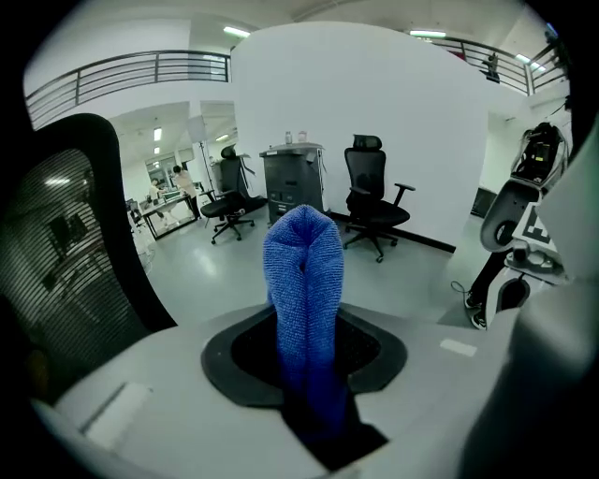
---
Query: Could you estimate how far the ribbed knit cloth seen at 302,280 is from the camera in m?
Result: Roughly 0.09m
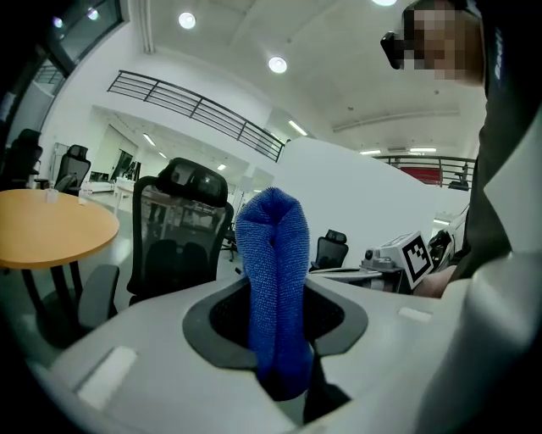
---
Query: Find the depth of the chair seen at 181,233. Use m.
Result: Roughly 0.54m
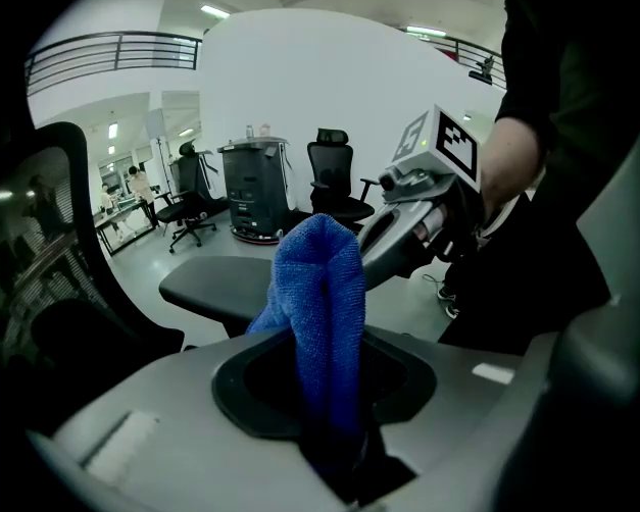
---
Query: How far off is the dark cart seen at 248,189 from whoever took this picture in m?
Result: Roughly 1.32m
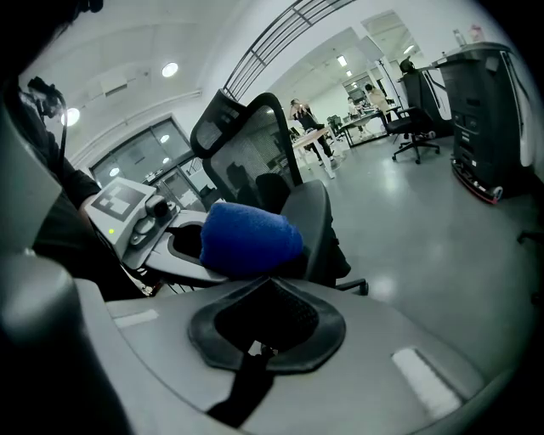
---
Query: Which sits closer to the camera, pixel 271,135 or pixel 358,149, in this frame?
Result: Pixel 271,135
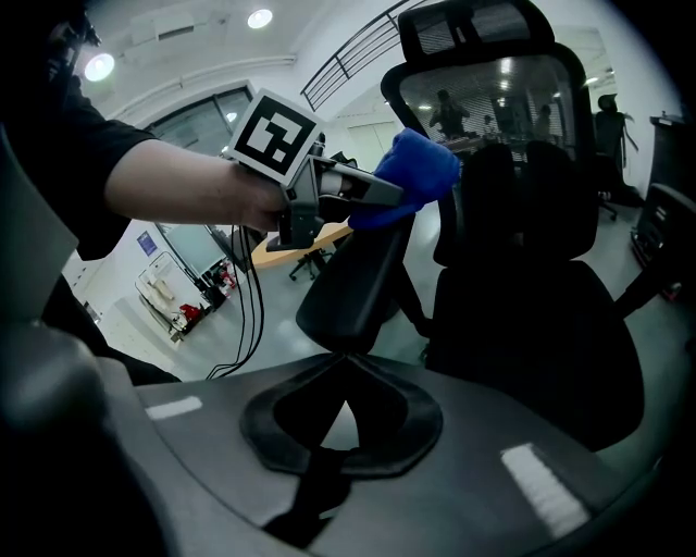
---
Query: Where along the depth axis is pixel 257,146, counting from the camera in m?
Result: Roughly 0.11m
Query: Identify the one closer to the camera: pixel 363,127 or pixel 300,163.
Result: Pixel 300,163
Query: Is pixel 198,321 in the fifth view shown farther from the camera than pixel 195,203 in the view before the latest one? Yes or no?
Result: No
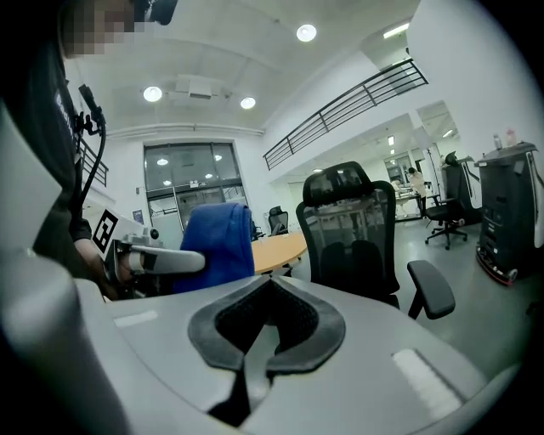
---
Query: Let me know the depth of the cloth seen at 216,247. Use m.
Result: Roughly 0.14m
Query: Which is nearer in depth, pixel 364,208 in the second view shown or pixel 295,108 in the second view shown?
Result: Pixel 364,208 in the second view shown
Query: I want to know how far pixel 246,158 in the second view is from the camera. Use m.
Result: Roughly 3.70m
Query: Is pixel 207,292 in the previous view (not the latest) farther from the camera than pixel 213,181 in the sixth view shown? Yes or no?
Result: No
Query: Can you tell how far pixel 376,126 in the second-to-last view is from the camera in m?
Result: Roughly 4.80m
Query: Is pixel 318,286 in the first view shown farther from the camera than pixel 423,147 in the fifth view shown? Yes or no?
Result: No
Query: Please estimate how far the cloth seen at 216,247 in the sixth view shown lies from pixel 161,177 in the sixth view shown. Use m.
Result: Roughly 5.04m
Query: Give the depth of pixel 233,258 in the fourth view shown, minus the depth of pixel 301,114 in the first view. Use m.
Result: -1.47m
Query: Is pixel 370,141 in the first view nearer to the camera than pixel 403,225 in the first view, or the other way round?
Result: Pixel 370,141 in the first view
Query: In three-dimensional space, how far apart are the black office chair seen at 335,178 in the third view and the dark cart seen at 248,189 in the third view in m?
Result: Roughly 0.87m
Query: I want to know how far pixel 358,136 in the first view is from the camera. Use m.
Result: Roughly 1.22m
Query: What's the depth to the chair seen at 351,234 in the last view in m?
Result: Roughly 0.57m
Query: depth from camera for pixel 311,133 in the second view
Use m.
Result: Roughly 4.88m
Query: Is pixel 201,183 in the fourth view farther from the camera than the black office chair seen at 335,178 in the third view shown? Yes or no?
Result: Yes
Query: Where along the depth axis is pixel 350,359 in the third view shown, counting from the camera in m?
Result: Roughly 0.08m
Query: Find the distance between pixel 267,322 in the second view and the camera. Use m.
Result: Roughly 0.08m
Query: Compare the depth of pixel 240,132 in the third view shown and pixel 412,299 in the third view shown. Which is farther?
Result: Pixel 240,132 in the third view shown
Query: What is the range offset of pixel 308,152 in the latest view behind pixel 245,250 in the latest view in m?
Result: Roughly 3.78m
